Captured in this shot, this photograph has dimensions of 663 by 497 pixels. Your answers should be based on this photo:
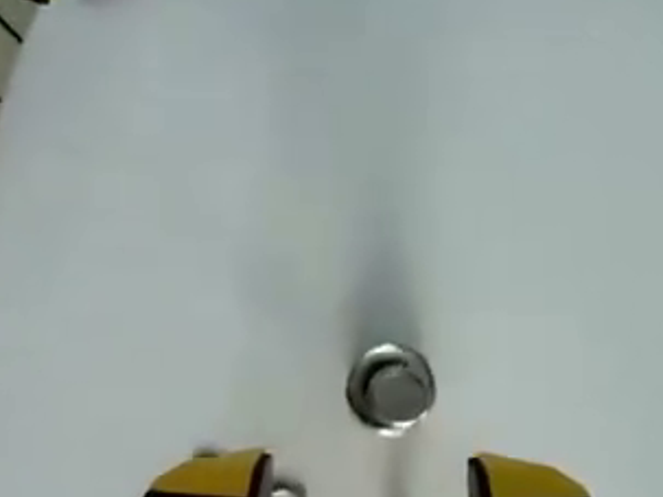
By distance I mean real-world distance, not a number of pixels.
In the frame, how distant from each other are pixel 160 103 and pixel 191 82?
22 mm

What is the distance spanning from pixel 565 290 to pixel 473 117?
0.328ft

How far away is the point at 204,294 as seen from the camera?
0.700 ft

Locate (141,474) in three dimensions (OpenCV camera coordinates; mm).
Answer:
(-93, 108, 192)

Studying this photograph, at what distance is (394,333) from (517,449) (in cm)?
7.9

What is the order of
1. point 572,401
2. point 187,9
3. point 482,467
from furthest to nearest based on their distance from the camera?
1. point 187,9
2. point 572,401
3. point 482,467

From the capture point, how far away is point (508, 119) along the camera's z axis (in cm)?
22.6

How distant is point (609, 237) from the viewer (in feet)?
0.68

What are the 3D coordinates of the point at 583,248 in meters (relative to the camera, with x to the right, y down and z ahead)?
(0.124, 0.000, 0.205)

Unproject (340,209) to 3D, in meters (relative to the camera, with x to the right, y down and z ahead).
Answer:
(0.004, -0.019, 0.219)

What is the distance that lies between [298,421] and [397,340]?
57mm

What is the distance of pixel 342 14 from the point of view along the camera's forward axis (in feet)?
0.83

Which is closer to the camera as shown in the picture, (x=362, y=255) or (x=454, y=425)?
(x=454, y=425)

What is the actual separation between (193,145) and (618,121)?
23.8cm

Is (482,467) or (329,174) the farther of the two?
(329,174)

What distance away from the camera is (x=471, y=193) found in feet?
0.71

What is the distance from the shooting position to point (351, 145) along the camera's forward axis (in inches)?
8.98

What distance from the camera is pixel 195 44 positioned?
0.835 feet

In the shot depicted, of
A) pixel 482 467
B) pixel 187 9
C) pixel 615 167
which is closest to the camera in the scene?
pixel 482 467

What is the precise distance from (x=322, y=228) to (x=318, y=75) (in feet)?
0.29

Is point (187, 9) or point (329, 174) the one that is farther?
point (187, 9)

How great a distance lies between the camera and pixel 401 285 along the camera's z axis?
208mm

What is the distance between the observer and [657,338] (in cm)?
19.0
